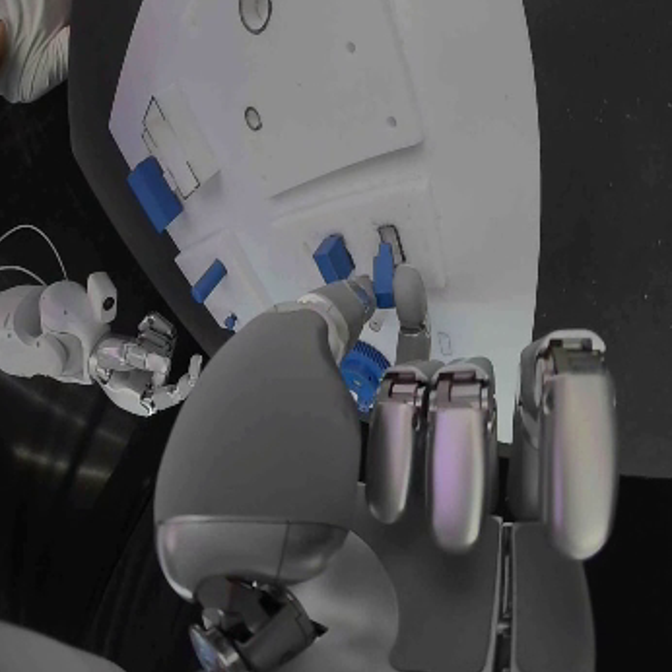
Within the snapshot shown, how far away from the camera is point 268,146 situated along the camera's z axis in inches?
5.31

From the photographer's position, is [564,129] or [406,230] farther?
[406,230]

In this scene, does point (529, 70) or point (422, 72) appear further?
point (422, 72)

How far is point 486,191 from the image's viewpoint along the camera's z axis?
0.099 metres

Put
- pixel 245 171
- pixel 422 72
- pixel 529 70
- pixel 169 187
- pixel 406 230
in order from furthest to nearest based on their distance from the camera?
pixel 169 187 → pixel 245 171 → pixel 406 230 → pixel 422 72 → pixel 529 70

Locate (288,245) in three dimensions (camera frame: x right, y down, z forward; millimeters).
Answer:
(-35, -52, 185)

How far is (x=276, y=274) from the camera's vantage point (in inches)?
9.00

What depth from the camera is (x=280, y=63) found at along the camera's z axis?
0.326 feet

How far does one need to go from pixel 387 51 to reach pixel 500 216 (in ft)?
0.249

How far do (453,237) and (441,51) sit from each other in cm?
7.2

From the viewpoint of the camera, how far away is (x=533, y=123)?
0.232ft

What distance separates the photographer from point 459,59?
0.072 m

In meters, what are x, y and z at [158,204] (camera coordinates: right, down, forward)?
(-0.174, -0.100, 0.214)

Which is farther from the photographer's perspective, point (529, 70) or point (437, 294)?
point (437, 294)

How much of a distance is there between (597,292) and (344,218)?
0.472 feet

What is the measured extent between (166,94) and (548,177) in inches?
9.16

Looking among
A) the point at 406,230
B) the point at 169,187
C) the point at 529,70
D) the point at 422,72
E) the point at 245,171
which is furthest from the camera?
the point at 169,187

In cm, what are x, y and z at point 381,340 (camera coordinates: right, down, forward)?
(3.7, 0.3, 21.3)

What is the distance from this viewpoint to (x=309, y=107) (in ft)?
0.357

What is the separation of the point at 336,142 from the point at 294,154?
28 millimetres

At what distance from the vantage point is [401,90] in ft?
0.283

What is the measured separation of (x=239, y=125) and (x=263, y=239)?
81 mm

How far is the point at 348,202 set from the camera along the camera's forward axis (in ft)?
0.448
